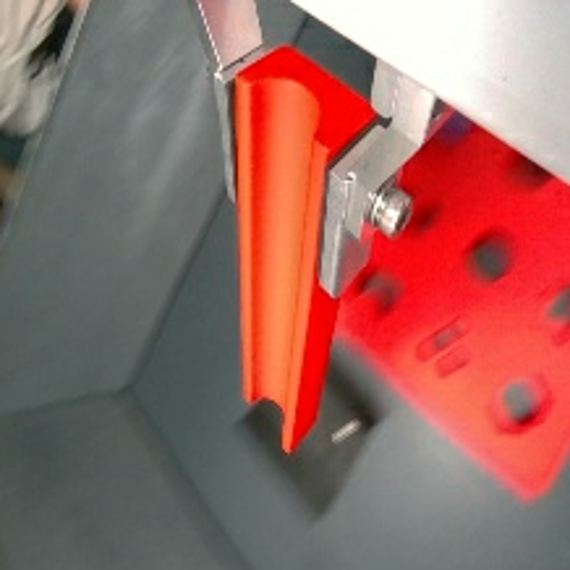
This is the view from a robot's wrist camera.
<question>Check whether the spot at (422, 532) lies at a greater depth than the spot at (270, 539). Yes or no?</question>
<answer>no</answer>
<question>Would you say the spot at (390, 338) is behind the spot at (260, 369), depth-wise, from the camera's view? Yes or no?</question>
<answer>yes</answer>
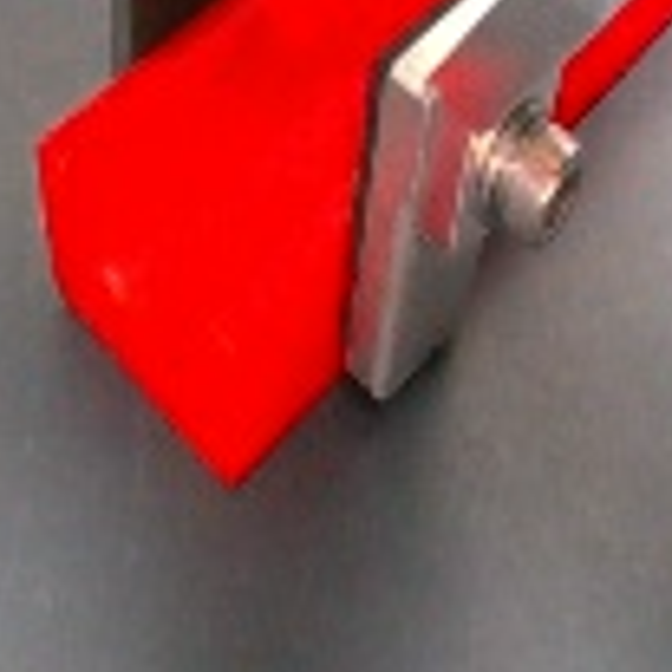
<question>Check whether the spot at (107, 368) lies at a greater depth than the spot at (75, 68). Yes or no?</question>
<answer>no</answer>
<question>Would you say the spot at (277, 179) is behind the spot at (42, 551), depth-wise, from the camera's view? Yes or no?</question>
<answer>yes</answer>
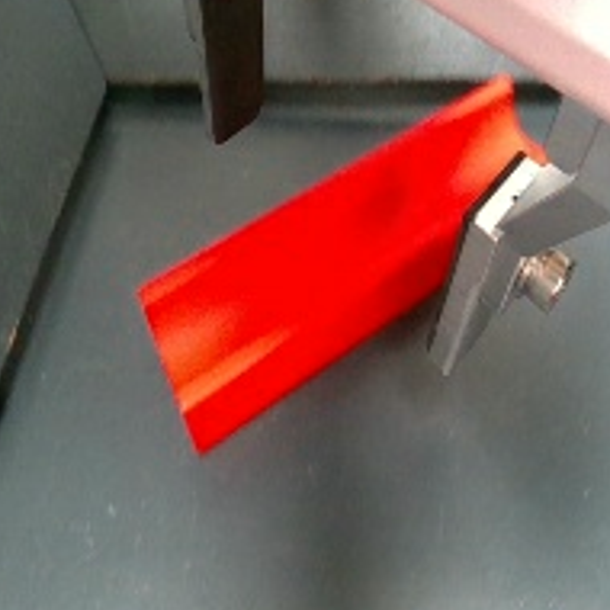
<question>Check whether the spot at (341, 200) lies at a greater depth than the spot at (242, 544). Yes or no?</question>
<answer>yes</answer>
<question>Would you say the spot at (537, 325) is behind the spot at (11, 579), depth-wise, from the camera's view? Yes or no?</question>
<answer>yes</answer>
